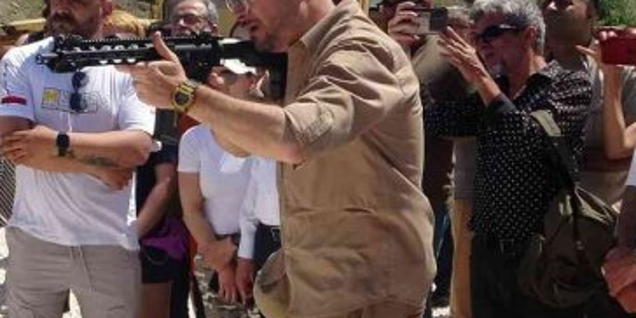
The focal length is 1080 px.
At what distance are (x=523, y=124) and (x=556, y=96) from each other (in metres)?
0.22

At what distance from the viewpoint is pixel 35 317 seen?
13.3 ft

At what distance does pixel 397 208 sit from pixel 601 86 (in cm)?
162

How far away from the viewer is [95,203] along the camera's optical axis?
408 centimetres

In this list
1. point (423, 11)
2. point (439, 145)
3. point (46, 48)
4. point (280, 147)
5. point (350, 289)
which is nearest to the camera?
point (280, 147)

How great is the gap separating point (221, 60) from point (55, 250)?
4.76 ft

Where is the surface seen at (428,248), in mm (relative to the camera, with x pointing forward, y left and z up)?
(3044, -306, -252)

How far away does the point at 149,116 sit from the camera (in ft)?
13.6

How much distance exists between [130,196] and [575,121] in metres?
1.71

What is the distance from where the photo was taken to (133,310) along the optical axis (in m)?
4.19

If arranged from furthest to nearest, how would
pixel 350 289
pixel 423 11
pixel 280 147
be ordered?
1. pixel 423 11
2. pixel 350 289
3. pixel 280 147

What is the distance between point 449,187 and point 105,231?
2.48 m

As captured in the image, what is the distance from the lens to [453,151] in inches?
236

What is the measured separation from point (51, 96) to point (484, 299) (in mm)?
1791

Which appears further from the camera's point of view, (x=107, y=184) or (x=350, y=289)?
(x=107, y=184)

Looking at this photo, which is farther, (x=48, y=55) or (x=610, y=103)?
(x=610, y=103)

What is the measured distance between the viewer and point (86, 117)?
408 cm

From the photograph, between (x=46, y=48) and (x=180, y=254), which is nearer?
(x=46, y=48)

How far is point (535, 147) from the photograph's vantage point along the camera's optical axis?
12.5 feet

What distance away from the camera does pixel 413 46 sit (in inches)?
202

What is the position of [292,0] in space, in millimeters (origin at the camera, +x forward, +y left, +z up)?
(2940, 71, 421)

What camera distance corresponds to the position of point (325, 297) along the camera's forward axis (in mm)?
2938

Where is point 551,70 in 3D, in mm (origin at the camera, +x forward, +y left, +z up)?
(4032, -828, 310)
